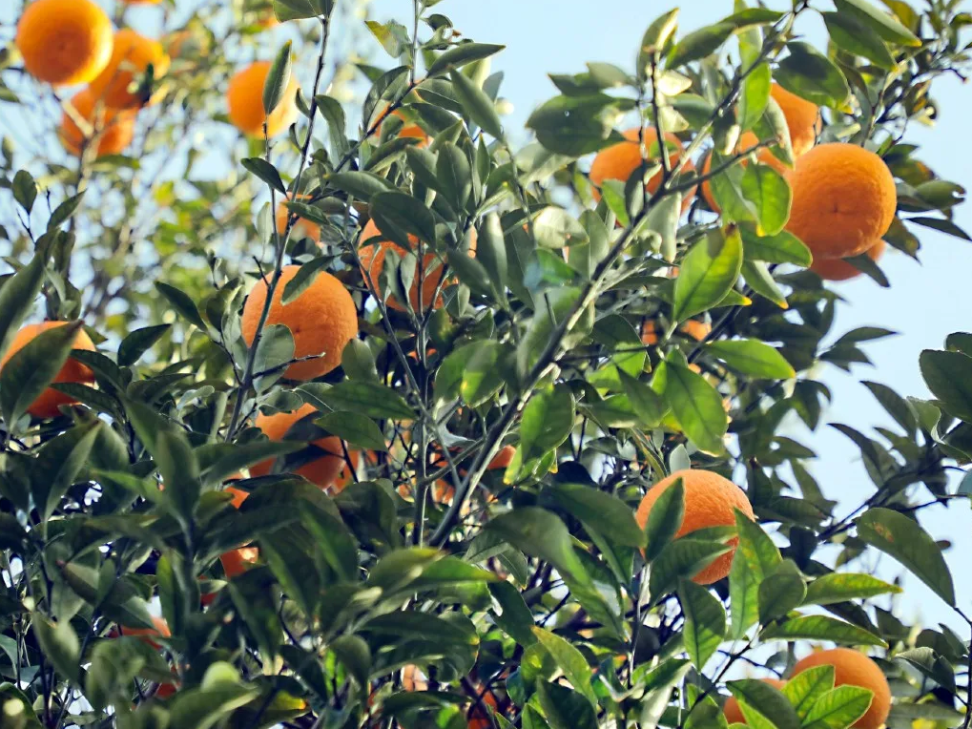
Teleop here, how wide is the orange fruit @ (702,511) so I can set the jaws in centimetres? 7.2 centimetres.
